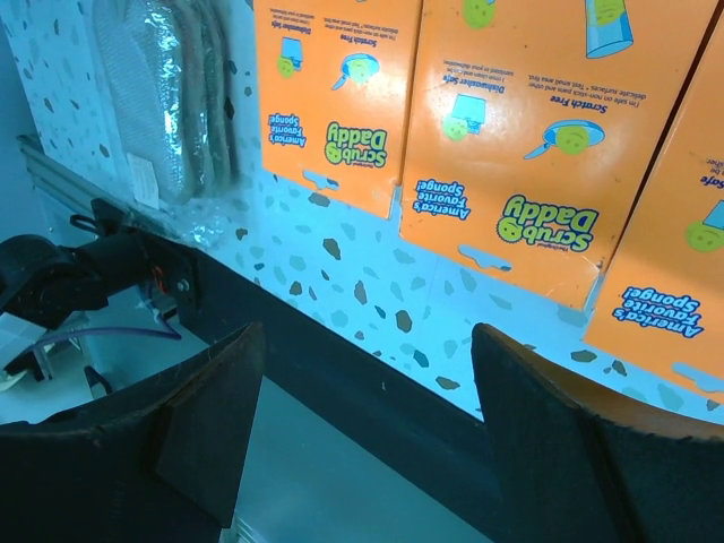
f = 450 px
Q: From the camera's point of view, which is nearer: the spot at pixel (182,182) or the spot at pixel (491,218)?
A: the spot at pixel (491,218)
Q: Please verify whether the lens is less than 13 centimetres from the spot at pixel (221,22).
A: nope
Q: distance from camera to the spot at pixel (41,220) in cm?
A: 68.8 centimetres
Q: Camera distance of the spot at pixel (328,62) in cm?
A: 22.4 centimetres
